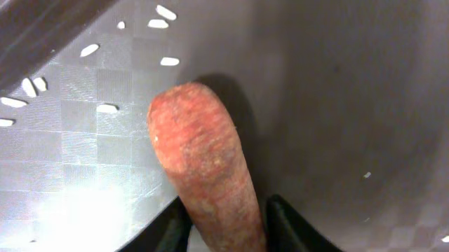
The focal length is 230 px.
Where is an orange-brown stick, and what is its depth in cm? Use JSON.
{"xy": [195, 140], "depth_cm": 6.5}
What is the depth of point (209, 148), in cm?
6.6
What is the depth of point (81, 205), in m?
0.091
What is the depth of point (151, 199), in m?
0.094
